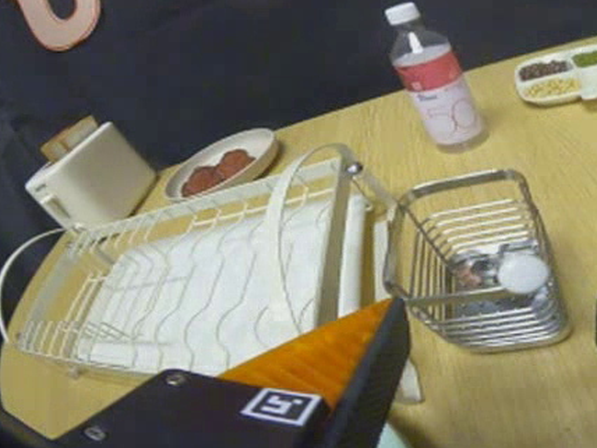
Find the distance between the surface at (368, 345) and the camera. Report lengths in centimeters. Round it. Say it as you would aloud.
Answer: twelve centimetres
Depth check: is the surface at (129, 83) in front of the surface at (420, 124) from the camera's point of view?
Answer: no
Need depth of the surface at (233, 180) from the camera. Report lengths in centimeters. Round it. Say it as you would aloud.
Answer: fifty-nine centimetres
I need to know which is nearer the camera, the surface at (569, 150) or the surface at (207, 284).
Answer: the surface at (569, 150)
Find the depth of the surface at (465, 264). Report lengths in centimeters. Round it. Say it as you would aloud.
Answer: twenty-nine centimetres
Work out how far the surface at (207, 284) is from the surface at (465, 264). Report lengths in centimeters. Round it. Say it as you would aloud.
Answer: twenty-six centimetres
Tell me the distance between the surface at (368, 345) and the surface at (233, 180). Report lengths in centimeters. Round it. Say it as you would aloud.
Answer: forty-eight centimetres
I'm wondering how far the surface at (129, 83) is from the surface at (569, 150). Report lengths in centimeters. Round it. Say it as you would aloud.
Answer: seventy-seven centimetres
